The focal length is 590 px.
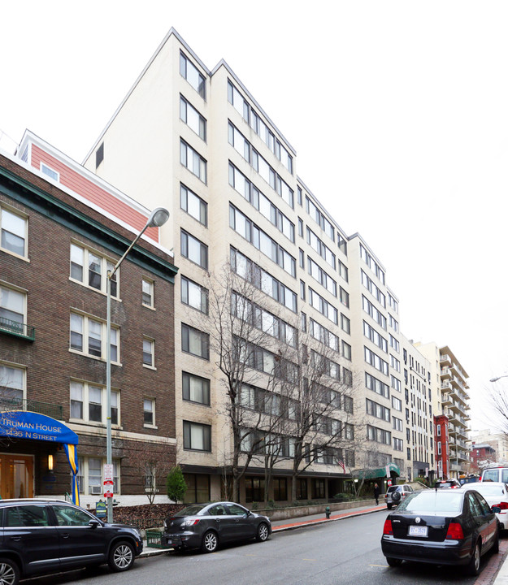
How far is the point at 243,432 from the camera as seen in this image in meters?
32.3

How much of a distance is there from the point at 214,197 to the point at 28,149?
40.7 ft

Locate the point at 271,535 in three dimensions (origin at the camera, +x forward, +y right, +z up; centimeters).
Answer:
(2169, 62, -890)

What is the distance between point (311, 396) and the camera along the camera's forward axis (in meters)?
33.3

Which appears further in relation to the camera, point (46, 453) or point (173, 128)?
point (173, 128)

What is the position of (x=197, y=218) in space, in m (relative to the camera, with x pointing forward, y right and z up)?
(33.75, -3.24, 4.19)

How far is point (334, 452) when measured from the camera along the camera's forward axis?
47.8m

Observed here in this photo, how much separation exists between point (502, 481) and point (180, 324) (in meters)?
16.3

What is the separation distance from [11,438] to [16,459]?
1.80m

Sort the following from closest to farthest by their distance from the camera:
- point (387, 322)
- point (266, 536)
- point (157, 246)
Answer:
point (266, 536) → point (157, 246) → point (387, 322)

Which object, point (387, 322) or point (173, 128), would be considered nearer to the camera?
point (173, 128)

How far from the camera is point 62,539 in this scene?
12.5 metres

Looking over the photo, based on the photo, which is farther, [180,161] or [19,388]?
[180,161]

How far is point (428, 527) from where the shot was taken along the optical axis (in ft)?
36.2

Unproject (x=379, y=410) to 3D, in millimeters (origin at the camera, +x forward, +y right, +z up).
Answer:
(63781, 13462, -12719)

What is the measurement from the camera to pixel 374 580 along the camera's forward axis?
11.3 m

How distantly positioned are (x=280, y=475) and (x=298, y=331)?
33.4 feet

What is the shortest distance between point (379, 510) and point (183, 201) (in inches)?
901

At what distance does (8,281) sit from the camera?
67.5 ft

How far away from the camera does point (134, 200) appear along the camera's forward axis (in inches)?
1254

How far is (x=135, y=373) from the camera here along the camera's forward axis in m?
26.2

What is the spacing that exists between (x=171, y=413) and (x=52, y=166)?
1255 cm

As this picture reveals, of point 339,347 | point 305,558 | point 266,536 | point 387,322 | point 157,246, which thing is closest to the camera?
point 305,558
